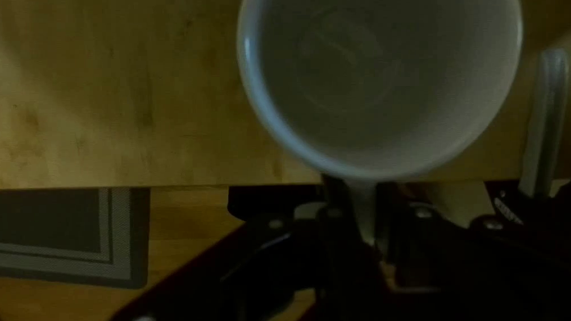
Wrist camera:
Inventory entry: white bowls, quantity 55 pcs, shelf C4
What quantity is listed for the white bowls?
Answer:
55 pcs
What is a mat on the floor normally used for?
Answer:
It is normally used to protect the floor and give people a place to stand or wipe their feet.
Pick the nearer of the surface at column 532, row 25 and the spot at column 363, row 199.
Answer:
The spot at column 363, row 199 is closest.
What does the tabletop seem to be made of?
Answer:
Wood
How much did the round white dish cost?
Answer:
Can't tell from the photo.
